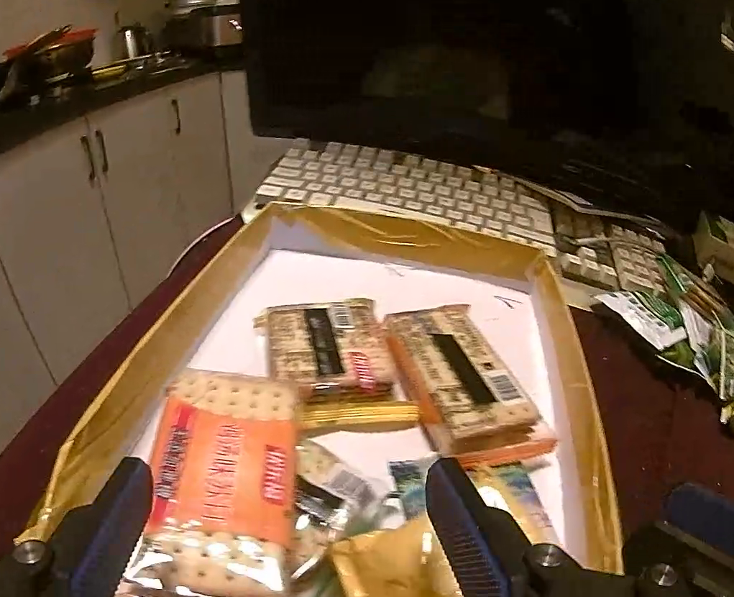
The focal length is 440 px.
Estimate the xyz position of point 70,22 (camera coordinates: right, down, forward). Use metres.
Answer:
(-0.993, -1.066, 1.117)

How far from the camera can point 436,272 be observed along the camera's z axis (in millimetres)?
350

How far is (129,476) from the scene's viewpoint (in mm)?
85

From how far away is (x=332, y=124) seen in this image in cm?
45.3

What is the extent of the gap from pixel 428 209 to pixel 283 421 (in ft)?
0.87

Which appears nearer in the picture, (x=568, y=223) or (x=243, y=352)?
(x=243, y=352)

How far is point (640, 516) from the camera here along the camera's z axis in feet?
0.61

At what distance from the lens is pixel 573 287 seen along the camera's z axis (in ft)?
1.18

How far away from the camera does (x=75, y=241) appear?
92.6 centimetres

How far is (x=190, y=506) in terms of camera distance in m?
0.13

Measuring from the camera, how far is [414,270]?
35.0 centimetres

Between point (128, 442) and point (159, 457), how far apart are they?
2.04 inches

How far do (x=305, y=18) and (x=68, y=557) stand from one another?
0.46 metres

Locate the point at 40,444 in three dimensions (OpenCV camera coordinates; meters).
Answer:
(-0.171, 0.075, 0.179)

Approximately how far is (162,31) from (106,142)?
106.1 cm

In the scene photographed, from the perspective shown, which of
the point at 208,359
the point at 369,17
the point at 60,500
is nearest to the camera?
the point at 60,500

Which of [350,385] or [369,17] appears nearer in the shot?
[350,385]

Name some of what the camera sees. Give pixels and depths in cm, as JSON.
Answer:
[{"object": "dark monitor", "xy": [507, 7], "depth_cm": 34.1}, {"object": "gold-walled tray", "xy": [572, 337], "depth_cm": 24.2}, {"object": "orange cracker packet", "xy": [221, 474], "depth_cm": 14.4}, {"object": "white keyboard", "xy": [407, 185], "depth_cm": 41.0}]
